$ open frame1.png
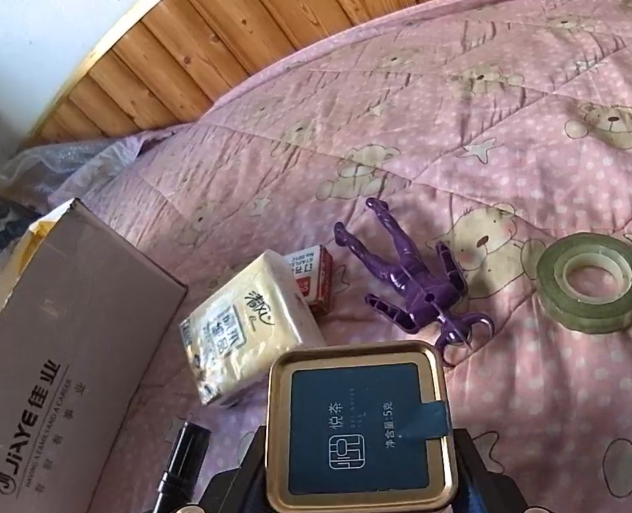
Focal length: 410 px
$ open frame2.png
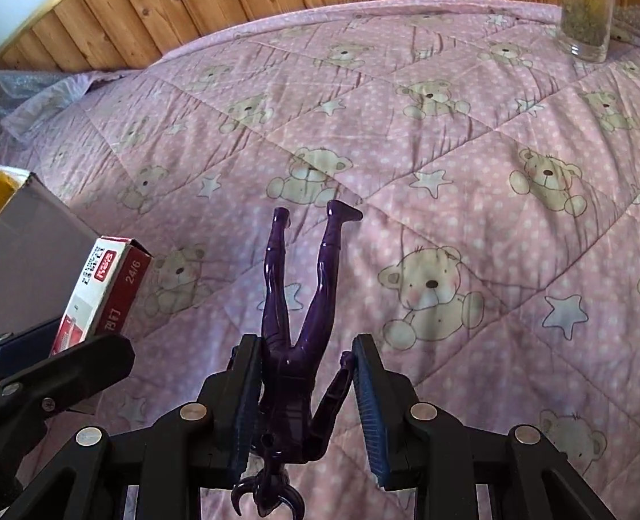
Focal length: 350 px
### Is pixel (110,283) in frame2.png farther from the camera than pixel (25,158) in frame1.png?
No

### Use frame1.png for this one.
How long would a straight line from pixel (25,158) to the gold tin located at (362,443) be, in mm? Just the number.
984

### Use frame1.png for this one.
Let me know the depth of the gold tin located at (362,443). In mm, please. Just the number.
92

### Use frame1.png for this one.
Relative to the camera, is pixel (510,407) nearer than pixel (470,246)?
Yes

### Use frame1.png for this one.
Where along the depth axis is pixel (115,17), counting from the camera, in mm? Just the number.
538

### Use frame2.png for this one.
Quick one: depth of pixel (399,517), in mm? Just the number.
135

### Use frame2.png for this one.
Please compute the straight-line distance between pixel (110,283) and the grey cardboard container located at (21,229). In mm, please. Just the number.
130

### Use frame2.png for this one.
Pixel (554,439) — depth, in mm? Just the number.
130

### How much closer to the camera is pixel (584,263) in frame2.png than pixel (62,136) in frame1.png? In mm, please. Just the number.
616

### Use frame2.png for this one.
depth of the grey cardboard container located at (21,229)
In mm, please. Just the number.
165

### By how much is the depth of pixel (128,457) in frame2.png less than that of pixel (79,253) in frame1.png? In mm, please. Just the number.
189

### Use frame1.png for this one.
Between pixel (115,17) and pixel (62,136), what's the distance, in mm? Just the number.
363

